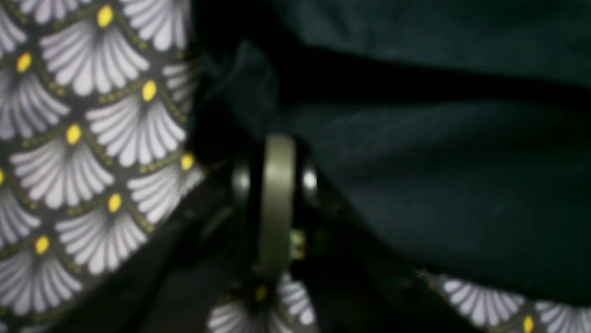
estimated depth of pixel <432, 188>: 0.13 metres
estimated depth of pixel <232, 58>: 0.11 metres
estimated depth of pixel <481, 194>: 0.13 metres
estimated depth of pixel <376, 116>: 0.12 metres
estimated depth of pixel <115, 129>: 0.11 metres
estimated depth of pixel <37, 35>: 0.10 metres
